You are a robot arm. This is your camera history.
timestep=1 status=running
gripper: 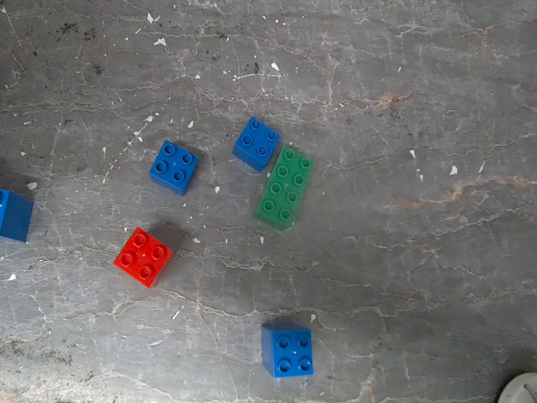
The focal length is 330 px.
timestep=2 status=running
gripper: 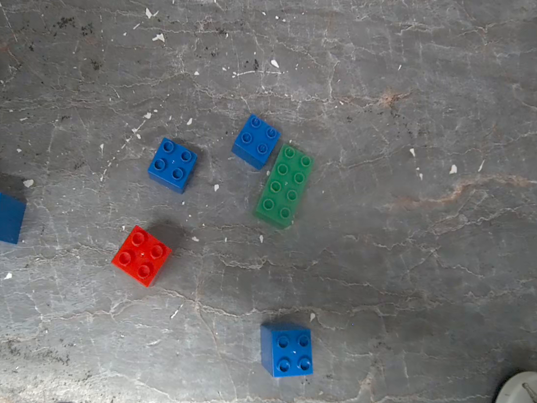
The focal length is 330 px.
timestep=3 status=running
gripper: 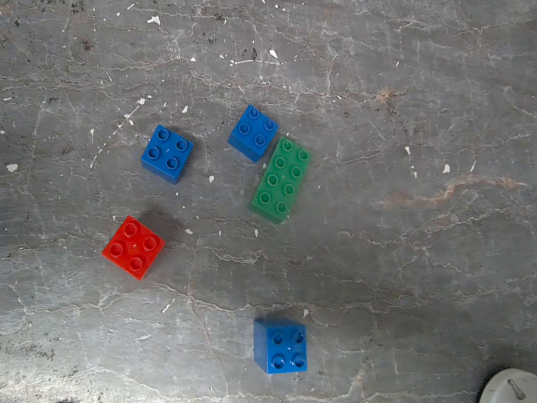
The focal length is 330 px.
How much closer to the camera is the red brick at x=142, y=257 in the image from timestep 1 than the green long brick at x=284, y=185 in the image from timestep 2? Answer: 1.6 inches
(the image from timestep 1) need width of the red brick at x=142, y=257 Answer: 1.3 inches
